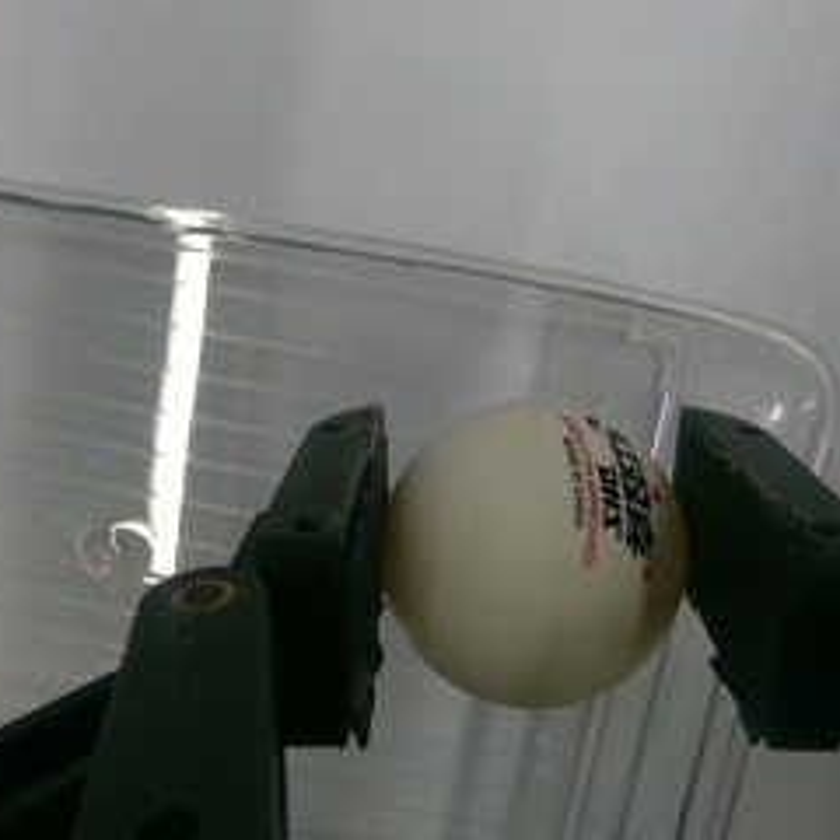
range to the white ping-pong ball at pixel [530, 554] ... 7.5 cm.
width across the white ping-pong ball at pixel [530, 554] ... 3.3 cm.
